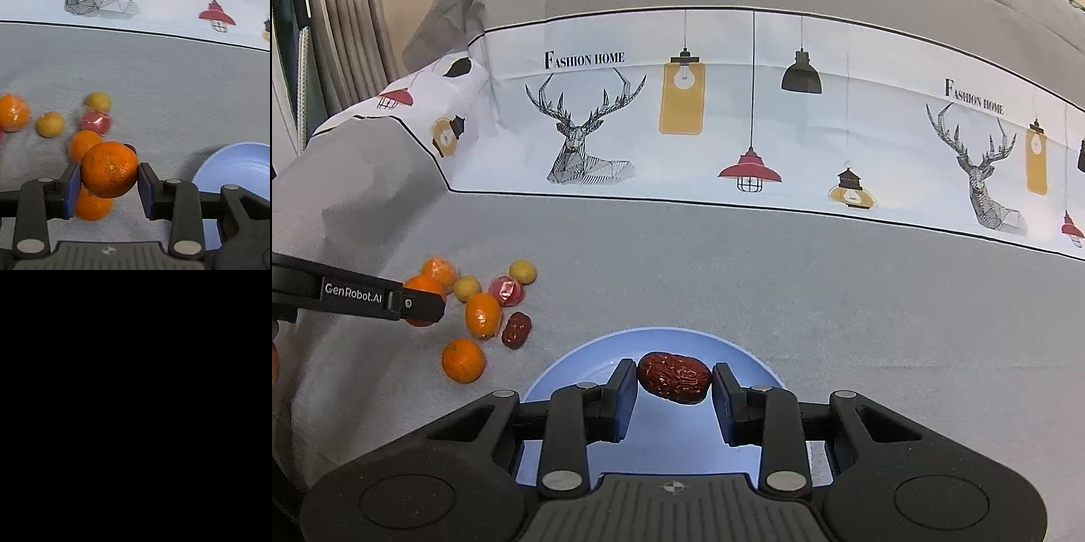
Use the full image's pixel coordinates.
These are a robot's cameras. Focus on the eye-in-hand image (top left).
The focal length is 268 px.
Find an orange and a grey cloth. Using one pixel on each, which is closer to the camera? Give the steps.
Orange: at (110, 169), depth ≈ 14.0 cm
Grey cloth: at (191, 94), depth ≈ 34.7 cm
Depths: 14.0 < 34.7
Closer to the camera: orange
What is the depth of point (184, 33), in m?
0.43
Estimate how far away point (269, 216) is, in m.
0.07
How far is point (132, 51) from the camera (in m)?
0.38
